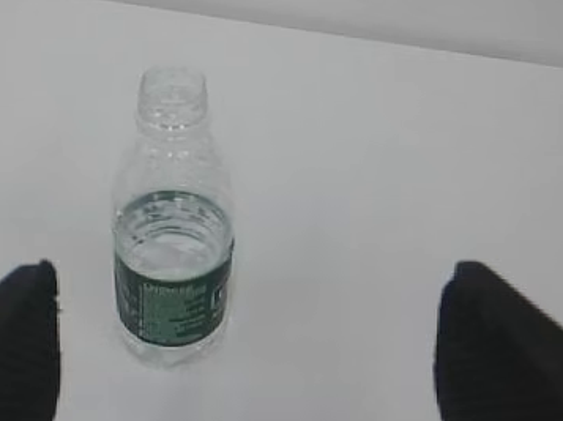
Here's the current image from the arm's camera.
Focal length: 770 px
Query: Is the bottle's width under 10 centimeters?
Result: yes
